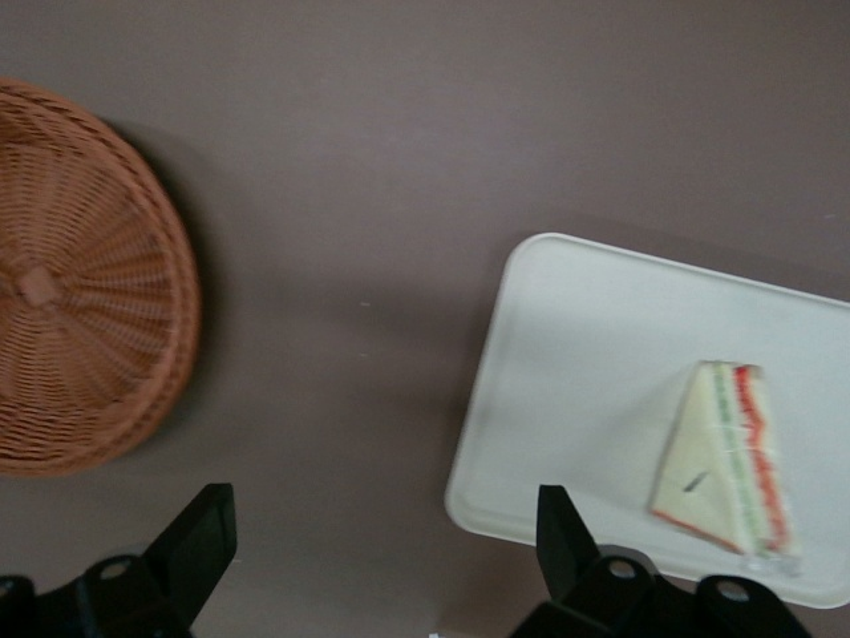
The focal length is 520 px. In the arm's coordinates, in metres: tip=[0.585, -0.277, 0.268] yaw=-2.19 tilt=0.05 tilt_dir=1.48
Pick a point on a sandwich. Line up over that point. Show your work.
Sandwich: pixel (723, 459)
Where the gripper would land: (425, 328)
Error right in the image ≈ 0.218 m
Error up in the image ≈ -0.085 m
Image right, in the arm's axes = (cos(yaw), sin(yaw)) = (cos(-2.19), sin(-2.19)) = (-0.580, -0.814)
Image up, in the arm's axes = (-sin(yaw), cos(yaw)) = (0.814, -0.580)
Move = error right × image right + error up × image up = 0.218 × (-0.580, -0.814) + (-0.085) × (0.814, -0.580) = (-0.196, -0.128) m
Target = tip + move = (0.585, -0.277) + (-0.196, -0.128) = (0.389, -0.405) m
Distance to move = √((-0.196)² + (-0.128)²) = 0.234 m
Lined up to begin with (within 0.02 m)? 0.234 ≥ 0.02, so no
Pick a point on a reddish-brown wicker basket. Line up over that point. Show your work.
Reddish-brown wicker basket: pixel (80, 294)
Where the gripper would land: (425, 328)
Error right in the image ≈ -0.276 m
Error up in the image ≈ 0.033 m
Image right, in the arm's axes = (cos(yaw), sin(yaw)) = (cos(-2.19), sin(-2.19)) = (-0.580, -0.814)
Image up, in the arm's axes = (-sin(yaw), cos(yaw)) = (0.814, -0.580)
Move = error right × image right + error up × image up = -0.276 × (-0.580, -0.814) + 0.033 × (0.814, -0.580) = (0.187, 0.206) m
Target = tip + move = (0.585, -0.277) + (0.187, 0.206) = (0.772, -0.071) m
Distance to move = √(0.187² + 0.206²) = 0.278 m
Lined up to begin with (within 0.02 m)? 0.278 ≥ 0.02, so no
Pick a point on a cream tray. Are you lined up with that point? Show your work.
Cream tray: pixel (583, 359)
Where the gripper would land: (425, 328)
Error right in the image ≈ 0.131 m
Error up in the image ≈ -0.027 m
Image right, in the arm's axes = (cos(yaw), sin(yaw)) = (cos(-2.19), sin(-2.19)) = (-0.580, -0.814)
Image up, in the arm's axes = (-sin(yaw), cos(yaw)) = (0.814, -0.580)
Move = error right × image right + error up × image up = 0.131 × (-0.580, -0.814) + (-0.027) × (0.814, -0.580) = (-0.098, -0.091) m
Target = tip + move = (0.585, -0.277) + (-0.098, -0.091) = (0.487, -0.368) m
Distance to move = √((-0.098)² + (-0.091)²) = 0.134 m
Lined up (within 0.02 m)? 0.134 ≥ 0.02, so no
